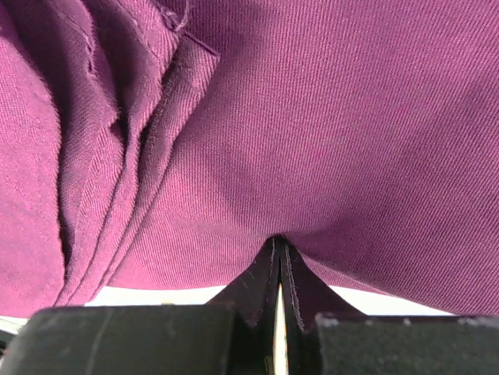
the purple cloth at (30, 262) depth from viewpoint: 0.157 metres
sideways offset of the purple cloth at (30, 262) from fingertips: left by 0.114 metres
